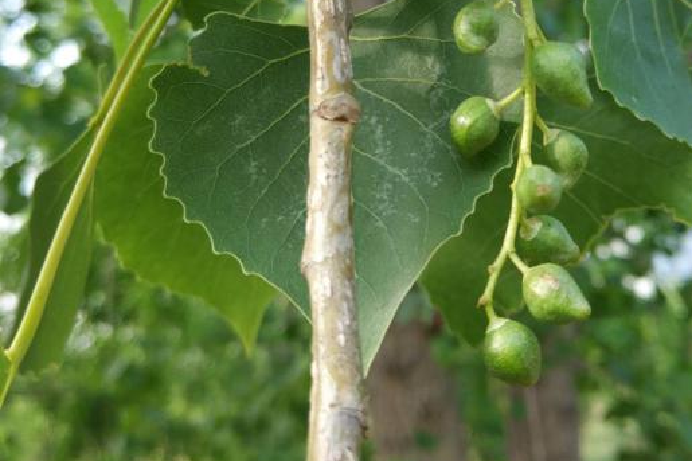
(1) Is the green leaf at pixel column 391, row 147's width bigger than 100 mm? Reply YES or NO.
Solution: NO
